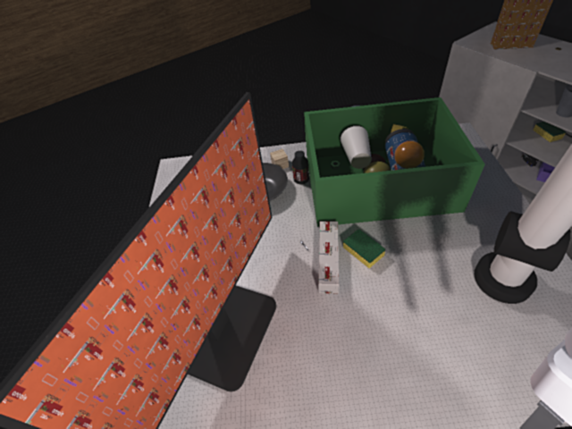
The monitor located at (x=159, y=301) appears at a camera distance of 0.526 metres.
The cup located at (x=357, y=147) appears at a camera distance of 1.000 metres.
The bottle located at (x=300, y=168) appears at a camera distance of 1.045 metres.
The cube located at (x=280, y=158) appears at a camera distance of 1.116 metres.
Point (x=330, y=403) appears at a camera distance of 0.685 metres.
